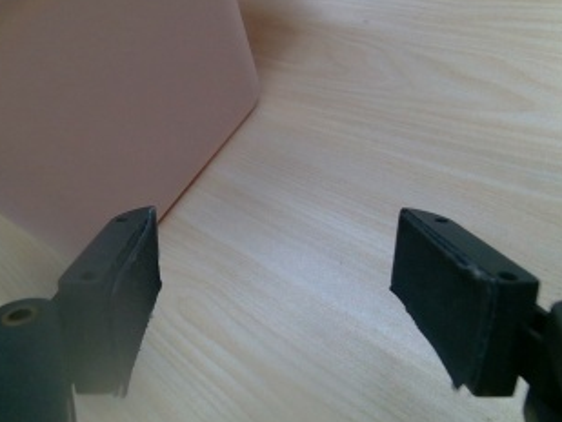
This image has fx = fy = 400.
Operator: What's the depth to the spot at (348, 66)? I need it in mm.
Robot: 232 mm
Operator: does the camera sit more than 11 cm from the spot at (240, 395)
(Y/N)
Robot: Y
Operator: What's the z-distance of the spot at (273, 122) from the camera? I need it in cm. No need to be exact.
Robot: 22 cm
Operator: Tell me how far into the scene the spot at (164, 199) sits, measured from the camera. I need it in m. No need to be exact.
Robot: 0.19 m
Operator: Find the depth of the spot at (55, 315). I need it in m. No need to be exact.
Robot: 0.06 m
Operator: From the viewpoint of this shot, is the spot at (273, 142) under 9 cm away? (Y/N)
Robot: N
